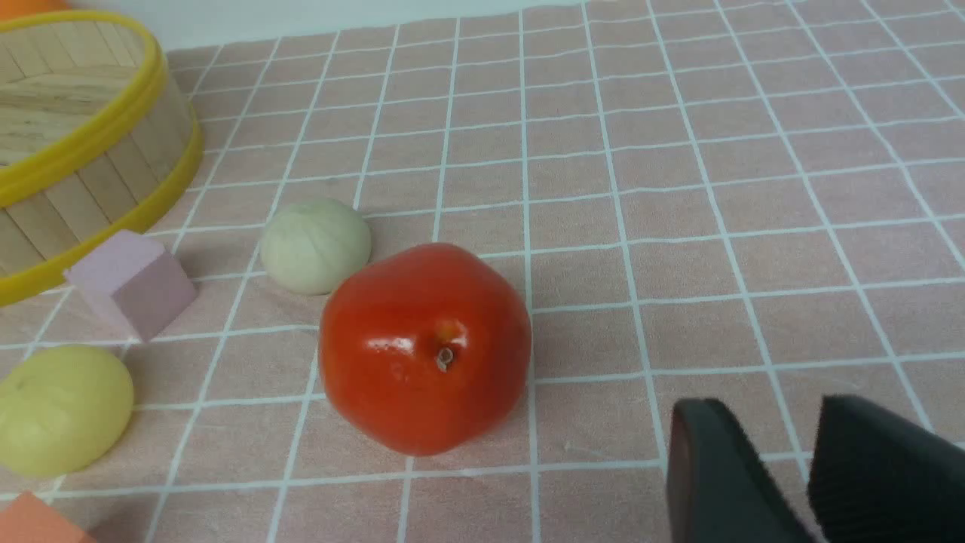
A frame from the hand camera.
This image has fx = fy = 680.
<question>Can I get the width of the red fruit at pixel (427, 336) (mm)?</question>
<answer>77</answer>
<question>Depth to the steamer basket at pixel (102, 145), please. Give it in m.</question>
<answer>0.363</answer>
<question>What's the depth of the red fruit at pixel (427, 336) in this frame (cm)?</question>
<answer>22.8</answer>
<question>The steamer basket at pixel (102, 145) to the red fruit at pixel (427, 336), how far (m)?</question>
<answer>0.246</answer>
